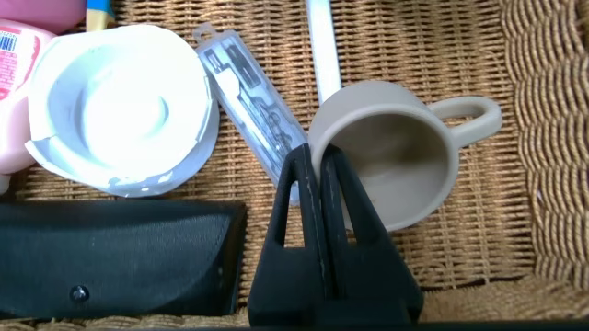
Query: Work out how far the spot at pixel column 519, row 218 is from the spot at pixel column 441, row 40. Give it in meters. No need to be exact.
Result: about 0.14 m
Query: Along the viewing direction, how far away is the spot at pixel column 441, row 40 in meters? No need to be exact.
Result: about 0.22 m
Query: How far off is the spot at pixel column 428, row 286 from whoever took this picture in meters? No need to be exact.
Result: about 0.20 m
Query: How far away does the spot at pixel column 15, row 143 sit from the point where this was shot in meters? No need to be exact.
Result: about 0.18 m
